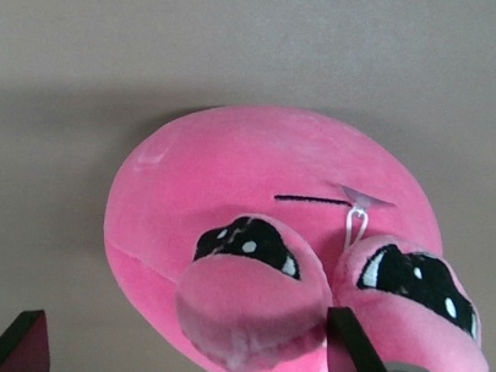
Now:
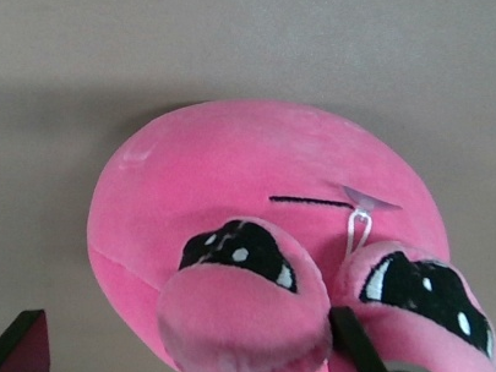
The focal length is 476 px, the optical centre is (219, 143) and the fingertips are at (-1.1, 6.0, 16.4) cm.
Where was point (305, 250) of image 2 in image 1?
[307, 243]
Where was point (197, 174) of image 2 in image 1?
[208, 175]
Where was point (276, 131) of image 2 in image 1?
[279, 135]
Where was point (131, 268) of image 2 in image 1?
[147, 262]
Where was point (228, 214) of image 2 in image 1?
[237, 212]
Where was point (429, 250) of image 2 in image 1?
[421, 243]
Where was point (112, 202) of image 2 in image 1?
[128, 201]
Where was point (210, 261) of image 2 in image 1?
[222, 252]
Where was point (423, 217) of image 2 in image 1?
[416, 214]
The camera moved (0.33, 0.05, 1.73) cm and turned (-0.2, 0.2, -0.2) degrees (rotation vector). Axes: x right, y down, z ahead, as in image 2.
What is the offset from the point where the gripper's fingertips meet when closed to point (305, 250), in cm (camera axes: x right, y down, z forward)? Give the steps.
In image 1: (307, 243)
Lens distortion: small
Corrected for the turn = (307, 243) rotated by (0.2, -0.2, 0.2) degrees = (305, 242)
Parallax in y = 242 − 250 = -8 px, too small to triangulate
Estimated depth ≈ 16.9 cm
Right of the camera = (x − centre x) × depth / focal length = (305 − 219) × 16.9 / 476 = 3.1 cm
Down from the camera = (y − centre y) × depth / focal length = (250 − 143) × 16.9 / 476 = 3.8 cm
Offset = (right, down, depth) − fingertips = (3.1, 3.8, 16.9) − (-1.1, 6.0, 16.4) = (4.2, -2.2, 0.5) cm
Between the fingers? no
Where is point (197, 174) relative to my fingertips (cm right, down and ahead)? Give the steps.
In image 1: (208, 175)
Lens distortion: small
Corrected for the turn = (208, 175) rotated by (0.2, -0.2, 0.2) degrees = (206, 173)
Parallax in x = 206 − 197 = 9 px, too small to triangulate
Estimated depth ≈ 19.5 cm
Right of the camera = (x − centre x) × depth / focal length = (197 − 219) × 19.5 / 476 = -0.9 cm
Down from the camera = (y − centre y) × depth / focal length = (174 − 143) × 19.5 / 476 = 1.3 cm
Offset = (right, down, depth) − fingertips = (-0.9, 1.3, 19.5) − (-1.1, 6.0, 16.4) = (0.2, -4.7, 3.1) cm
Between the fingers? no
